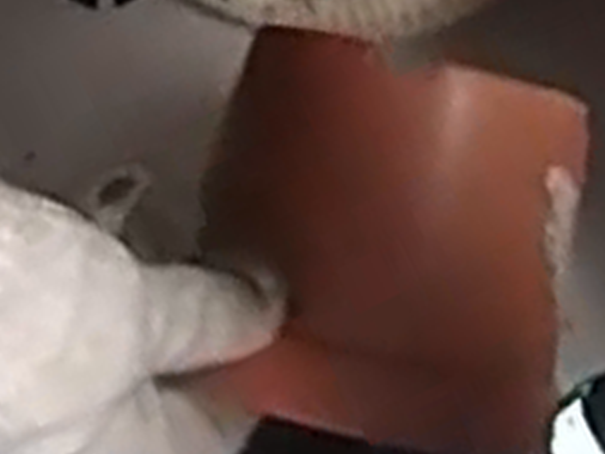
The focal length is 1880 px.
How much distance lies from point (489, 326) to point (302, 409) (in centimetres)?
5.7

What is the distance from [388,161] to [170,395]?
0.087 m

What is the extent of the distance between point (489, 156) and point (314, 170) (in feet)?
0.155

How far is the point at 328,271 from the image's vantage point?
503mm

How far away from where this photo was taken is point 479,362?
50.4 centimetres

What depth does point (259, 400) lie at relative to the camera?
0.488m

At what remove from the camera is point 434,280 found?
505 mm

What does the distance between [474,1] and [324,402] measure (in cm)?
18.1

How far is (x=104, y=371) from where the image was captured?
17.55 inches

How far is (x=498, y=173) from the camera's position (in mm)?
507

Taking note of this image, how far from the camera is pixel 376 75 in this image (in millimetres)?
504

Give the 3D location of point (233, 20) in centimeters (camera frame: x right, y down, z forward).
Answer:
(-2.3, -6.9, 63.3)

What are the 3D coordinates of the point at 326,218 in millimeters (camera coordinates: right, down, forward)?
(6, -2, 504)

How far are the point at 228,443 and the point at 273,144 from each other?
0.271 ft

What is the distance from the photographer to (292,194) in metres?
0.506

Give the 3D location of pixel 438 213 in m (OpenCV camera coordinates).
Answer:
(0.037, -0.004, 0.506)

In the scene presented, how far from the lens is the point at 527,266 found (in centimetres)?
50.9
